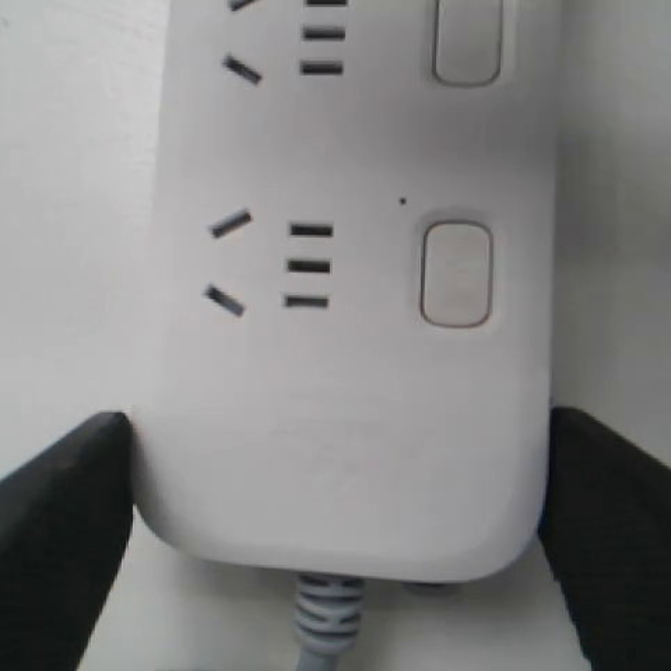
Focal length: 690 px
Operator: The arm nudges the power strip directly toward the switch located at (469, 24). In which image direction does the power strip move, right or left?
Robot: right
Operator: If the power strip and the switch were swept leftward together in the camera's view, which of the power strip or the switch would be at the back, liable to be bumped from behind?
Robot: the switch
